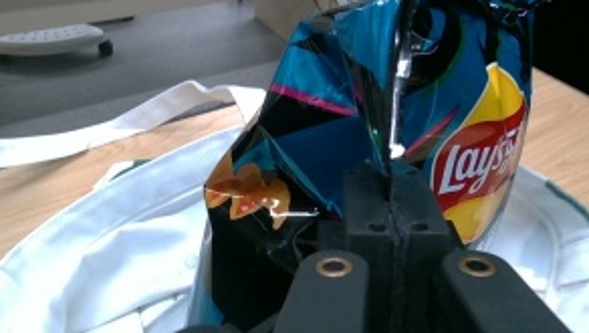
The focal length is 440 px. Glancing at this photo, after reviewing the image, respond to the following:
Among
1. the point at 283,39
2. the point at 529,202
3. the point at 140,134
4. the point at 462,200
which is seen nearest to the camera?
the point at 462,200

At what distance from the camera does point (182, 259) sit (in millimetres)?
274

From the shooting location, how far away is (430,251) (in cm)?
7.9

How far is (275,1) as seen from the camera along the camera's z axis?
186.7cm

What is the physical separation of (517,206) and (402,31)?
19.6 cm

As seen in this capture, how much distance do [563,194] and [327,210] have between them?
0.163m

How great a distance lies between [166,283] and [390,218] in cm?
21.2

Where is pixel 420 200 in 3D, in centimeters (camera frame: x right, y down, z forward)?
(2.7, 0.7, 9.0)

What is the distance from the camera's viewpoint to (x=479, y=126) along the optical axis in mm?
120

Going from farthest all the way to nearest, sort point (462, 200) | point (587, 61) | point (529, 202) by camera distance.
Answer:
point (587, 61), point (529, 202), point (462, 200)

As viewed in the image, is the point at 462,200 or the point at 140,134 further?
the point at 140,134

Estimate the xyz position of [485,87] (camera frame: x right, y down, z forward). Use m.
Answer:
(0.053, -0.022, 0.117)

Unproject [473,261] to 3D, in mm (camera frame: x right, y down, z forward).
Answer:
(30, 16, 71)

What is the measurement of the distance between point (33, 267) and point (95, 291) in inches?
1.44

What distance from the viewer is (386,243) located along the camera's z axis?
3.12 inches

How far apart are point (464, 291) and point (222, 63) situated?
1756 mm

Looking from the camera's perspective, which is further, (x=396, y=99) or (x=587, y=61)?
(x=587, y=61)

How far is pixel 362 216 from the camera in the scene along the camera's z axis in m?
0.086

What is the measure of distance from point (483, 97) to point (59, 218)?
0.726 feet

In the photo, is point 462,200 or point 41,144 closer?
point 462,200

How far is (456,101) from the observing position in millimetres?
115

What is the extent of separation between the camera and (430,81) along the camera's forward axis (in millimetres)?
113

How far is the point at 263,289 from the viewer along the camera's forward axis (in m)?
0.123
